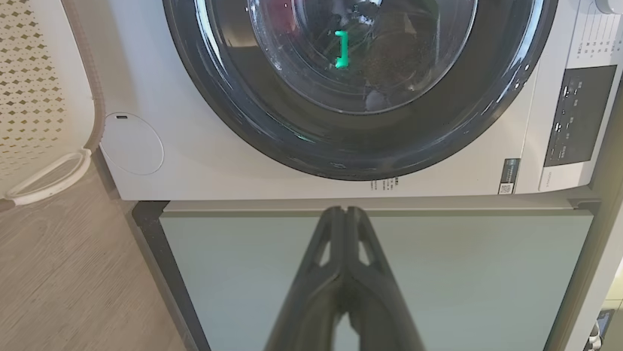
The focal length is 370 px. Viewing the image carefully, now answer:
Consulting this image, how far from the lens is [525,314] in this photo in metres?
0.72

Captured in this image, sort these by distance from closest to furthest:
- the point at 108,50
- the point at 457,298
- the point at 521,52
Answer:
the point at 521,52
the point at 108,50
the point at 457,298

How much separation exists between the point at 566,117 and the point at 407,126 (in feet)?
0.78

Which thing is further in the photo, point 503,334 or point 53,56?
point 503,334

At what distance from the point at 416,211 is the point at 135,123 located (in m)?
0.48

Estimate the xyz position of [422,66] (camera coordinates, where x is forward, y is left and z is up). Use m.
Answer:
(0.497, -0.153, 0.151)

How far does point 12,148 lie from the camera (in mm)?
468

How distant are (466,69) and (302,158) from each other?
0.861ft

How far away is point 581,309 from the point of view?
666mm

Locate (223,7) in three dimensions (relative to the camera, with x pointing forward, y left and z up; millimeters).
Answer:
(478, 111, 212)

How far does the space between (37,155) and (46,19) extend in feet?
0.52

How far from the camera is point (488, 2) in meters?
0.45

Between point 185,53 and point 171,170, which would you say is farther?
point 171,170

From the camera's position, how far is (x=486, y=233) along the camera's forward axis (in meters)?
0.62

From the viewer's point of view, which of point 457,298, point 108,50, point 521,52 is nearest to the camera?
point 521,52

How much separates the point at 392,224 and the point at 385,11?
1.126ft

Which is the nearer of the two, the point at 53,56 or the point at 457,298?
the point at 53,56

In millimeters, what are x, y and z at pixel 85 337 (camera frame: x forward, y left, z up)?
(658, 381, -273)

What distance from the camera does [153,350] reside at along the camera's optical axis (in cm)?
85.9

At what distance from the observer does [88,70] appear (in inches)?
18.77

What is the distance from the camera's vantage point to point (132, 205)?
0.78 metres

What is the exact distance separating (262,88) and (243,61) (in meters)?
0.04

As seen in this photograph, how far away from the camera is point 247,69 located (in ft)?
1.67
